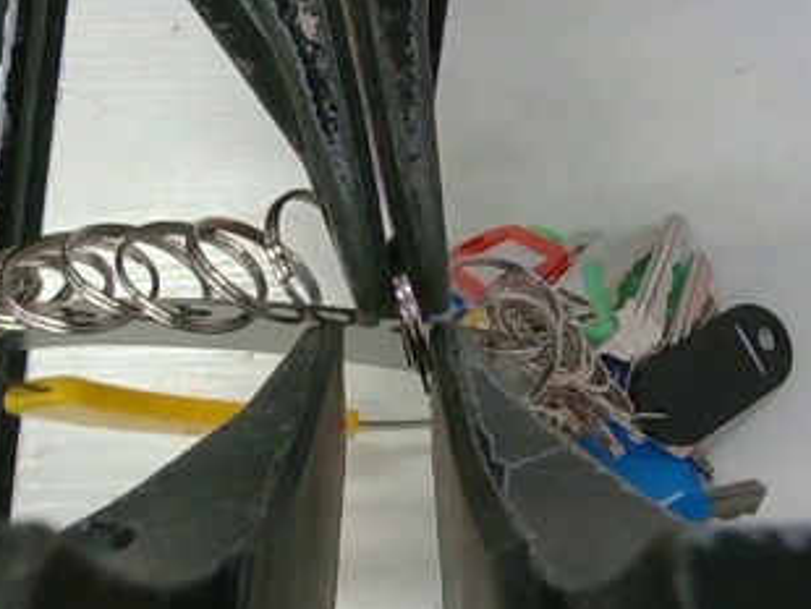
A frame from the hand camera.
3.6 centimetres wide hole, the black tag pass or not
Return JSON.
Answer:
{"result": true}
